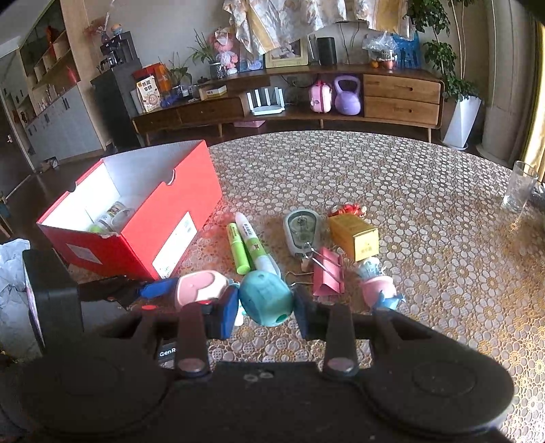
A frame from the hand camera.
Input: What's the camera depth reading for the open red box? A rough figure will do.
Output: 252 mm
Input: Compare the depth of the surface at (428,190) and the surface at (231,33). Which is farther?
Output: The surface at (231,33)
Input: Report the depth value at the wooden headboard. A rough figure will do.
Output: Not visible
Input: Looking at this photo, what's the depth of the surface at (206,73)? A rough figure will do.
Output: 1840 mm
